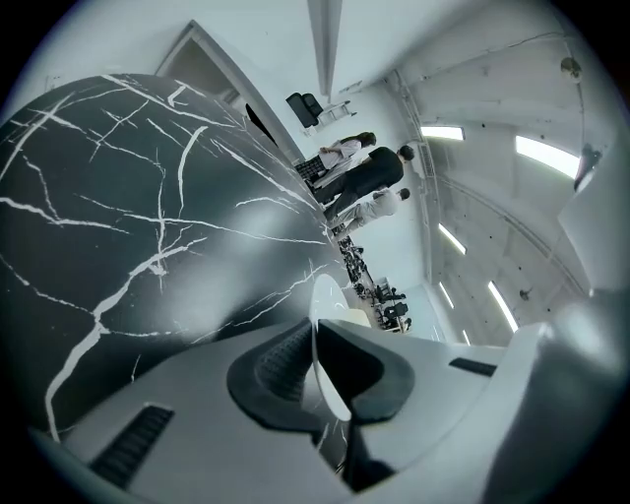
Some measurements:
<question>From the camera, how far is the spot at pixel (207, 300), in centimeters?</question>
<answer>The camera is 11.2 centimeters from the spot at pixel (207, 300).</answer>
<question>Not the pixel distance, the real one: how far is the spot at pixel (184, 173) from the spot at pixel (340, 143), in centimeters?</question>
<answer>About 236.1 centimeters apart.</answer>
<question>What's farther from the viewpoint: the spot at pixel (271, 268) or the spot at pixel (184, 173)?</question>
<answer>The spot at pixel (271, 268) is farther.</answer>
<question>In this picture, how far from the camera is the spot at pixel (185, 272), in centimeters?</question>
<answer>Looks like 10.4 centimeters.</answer>
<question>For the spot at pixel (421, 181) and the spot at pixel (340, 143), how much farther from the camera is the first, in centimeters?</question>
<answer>It's 166.0 centimeters farther away.</answer>
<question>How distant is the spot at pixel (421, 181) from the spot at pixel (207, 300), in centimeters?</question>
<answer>514.7 centimeters</answer>
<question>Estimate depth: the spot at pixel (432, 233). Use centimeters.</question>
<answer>It's roughly 431.8 centimeters from the lens.</answer>
